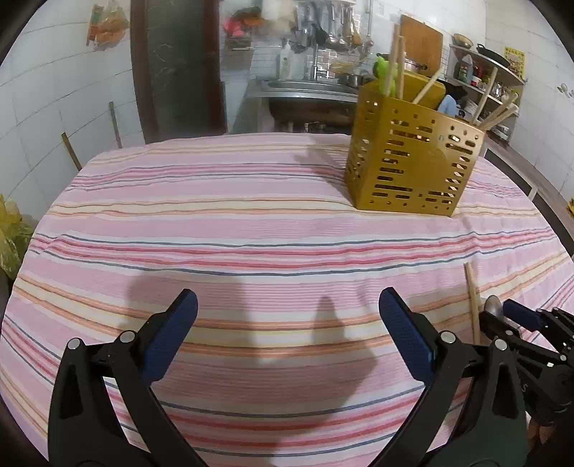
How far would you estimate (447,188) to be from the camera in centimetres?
21.7

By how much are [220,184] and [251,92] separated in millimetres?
728

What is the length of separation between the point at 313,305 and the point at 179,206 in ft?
0.573

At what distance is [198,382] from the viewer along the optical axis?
0.107m

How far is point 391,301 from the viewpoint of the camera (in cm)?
9.8

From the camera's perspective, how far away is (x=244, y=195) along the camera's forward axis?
0.242m

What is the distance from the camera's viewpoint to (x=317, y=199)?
24.4 centimetres

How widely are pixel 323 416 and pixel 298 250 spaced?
13.4 cm

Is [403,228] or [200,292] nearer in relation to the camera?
[200,292]

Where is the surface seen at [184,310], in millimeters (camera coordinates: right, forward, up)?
(-50, 95, -40)

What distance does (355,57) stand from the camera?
3.559ft

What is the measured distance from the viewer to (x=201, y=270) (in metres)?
0.170

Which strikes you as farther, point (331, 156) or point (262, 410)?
point (331, 156)

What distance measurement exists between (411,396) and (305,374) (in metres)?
0.078

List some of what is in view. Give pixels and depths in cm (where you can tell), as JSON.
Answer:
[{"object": "sink", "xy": [305, 87]}, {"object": "holder", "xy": [413, 162], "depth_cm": 19.8}, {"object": "pink striped cloth", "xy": [233, 223], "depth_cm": 21.1}]

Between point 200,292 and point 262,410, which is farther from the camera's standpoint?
point 200,292

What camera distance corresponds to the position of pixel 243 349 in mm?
128

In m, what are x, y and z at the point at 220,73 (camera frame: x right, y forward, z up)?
(-0.427, 1.118, 0.995)
